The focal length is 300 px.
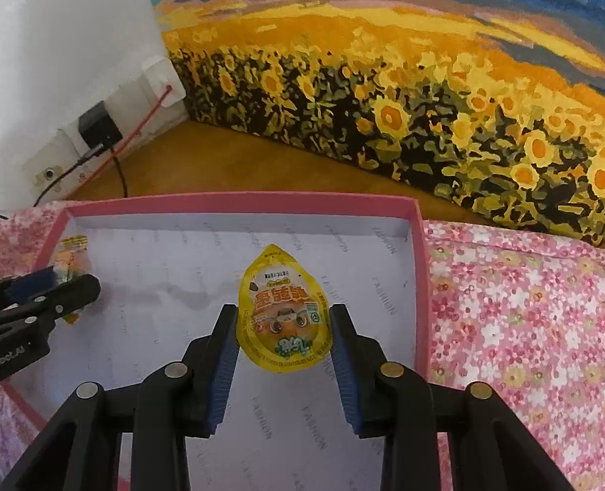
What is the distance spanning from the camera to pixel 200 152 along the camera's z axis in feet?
1.016

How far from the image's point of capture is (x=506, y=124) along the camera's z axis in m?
0.139

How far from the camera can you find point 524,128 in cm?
13.2

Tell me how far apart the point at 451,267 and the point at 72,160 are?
0.414m

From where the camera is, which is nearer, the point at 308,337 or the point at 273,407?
the point at 308,337

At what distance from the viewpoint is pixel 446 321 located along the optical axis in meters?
0.142

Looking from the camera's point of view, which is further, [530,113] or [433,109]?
[433,109]

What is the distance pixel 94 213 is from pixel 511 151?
0.311 metres

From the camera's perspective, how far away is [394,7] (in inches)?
5.11

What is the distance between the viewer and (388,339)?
0.461 feet

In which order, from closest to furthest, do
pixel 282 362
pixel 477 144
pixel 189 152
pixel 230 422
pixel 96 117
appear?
1. pixel 282 362
2. pixel 230 422
3. pixel 477 144
4. pixel 96 117
5. pixel 189 152

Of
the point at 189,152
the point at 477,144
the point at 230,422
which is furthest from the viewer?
the point at 189,152

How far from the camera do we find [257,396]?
0.453ft

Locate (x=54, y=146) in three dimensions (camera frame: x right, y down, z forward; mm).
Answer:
(-304, -120, 265)

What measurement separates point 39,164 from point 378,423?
1.389ft

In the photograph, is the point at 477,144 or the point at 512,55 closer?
the point at 512,55

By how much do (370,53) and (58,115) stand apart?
0.348m

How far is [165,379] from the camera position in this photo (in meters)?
0.070

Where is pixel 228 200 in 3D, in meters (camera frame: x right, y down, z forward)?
(-0.044, -0.027, 0.174)

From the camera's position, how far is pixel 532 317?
0.129 m

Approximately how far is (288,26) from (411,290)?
0.654ft

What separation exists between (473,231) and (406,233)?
49 mm

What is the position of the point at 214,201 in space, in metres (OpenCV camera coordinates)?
(-0.053, -0.027, 0.176)
